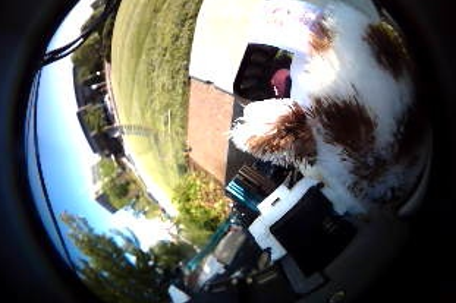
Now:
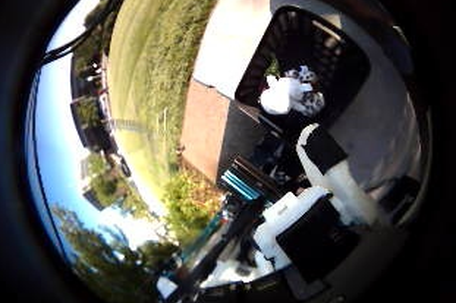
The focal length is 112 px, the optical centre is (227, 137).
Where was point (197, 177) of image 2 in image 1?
[205, 178]
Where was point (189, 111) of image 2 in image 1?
[193, 112]
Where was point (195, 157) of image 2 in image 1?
[203, 158]
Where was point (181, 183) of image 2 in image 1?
[189, 185]
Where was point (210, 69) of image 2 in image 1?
[205, 62]
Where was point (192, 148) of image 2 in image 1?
[199, 149]
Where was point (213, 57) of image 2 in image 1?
[207, 49]
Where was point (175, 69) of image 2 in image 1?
[174, 69]
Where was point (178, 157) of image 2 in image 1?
[185, 158]
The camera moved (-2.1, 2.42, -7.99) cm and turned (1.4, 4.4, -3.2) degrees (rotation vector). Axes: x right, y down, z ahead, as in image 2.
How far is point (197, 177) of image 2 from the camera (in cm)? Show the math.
Same point in image 1: (205, 178)
Lens distortion: small
With the camera's turn undone = (205, 178) rotated by (-1.4, -4.4, 3.2) degrees = (193, 180)
Parallax in x = 193 - 197 = -4 px, too small to triangulate
Estimated depth ≈ 208.0 cm
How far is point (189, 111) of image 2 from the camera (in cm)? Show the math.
Same point in image 1: (193, 112)
Lens distortion: small
With the camera's turn undone = (193, 112) rotated by (-1.4, -4.4, 3.2) degrees = (185, 112)
Parallax in x = 185 - 189 = -4 px, too small to triangulate
Estimated depth ≈ 149.8 cm
